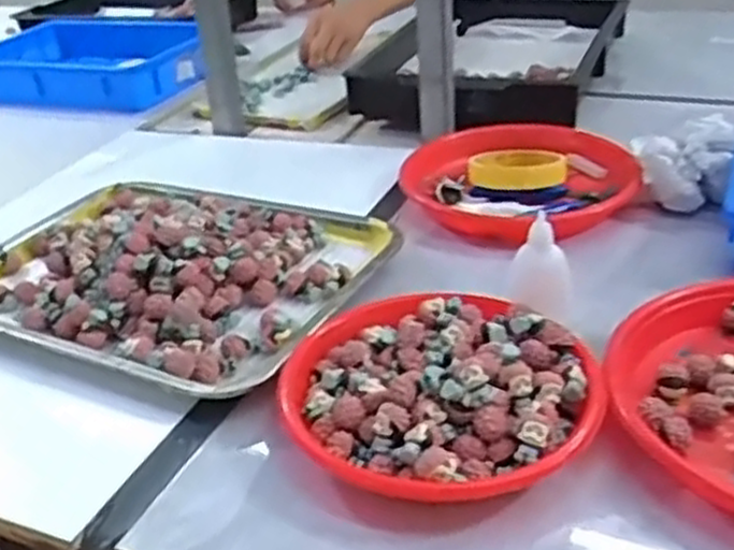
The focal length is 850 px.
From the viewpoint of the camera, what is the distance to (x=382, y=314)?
0.62 metres

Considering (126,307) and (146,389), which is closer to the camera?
(146,389)

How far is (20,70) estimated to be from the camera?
1191mm

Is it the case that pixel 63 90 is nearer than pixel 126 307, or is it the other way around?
pixel 126 307

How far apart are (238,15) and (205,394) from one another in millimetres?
1113

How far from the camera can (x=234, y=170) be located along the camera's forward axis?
42.02 inches

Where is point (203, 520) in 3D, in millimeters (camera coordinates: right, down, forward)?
(-95, 143, 492)

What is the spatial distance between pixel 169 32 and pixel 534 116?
26.18 inches

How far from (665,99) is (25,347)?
2.653ft

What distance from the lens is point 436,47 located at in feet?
2.80

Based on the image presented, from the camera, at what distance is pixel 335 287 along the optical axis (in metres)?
0.67

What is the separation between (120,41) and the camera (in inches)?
54.81

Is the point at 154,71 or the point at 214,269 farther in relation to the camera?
the point at 154,71

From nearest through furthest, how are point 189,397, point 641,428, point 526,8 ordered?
point 641,428, point 189,397, point 526,8

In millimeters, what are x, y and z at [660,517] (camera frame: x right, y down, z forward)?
(158, 130, 465)

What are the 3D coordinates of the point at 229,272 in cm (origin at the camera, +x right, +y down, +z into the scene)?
(-10.7, -0.2, 65.9)

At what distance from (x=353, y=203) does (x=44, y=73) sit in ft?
1.63

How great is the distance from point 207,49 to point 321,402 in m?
0.60

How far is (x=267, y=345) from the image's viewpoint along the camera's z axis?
60.6cm

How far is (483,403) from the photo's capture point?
1.667 feet

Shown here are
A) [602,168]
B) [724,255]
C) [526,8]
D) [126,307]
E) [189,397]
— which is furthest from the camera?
[526,8]

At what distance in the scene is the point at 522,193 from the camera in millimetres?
804

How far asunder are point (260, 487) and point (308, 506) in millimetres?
34
